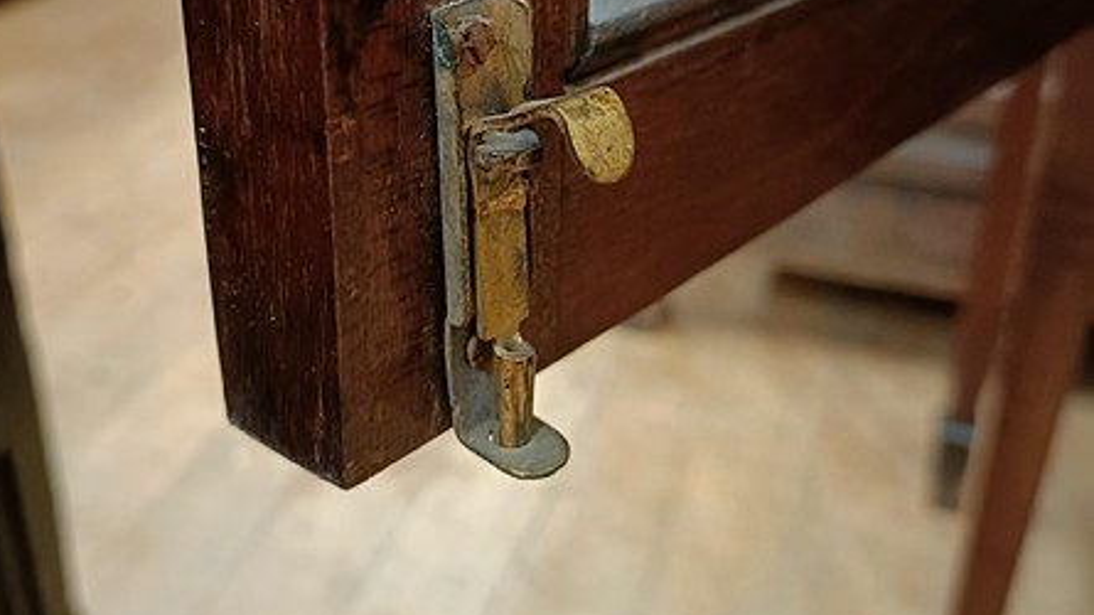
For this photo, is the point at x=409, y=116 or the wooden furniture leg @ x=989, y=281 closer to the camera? The point at x=409, y=116
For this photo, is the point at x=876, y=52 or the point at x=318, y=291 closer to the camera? The point at x=318, y=291
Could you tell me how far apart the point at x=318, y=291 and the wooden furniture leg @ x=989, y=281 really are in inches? 41.6 inches
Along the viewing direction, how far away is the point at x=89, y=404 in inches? 74.7 inches
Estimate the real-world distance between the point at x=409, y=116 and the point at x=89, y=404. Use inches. 47.1 inches
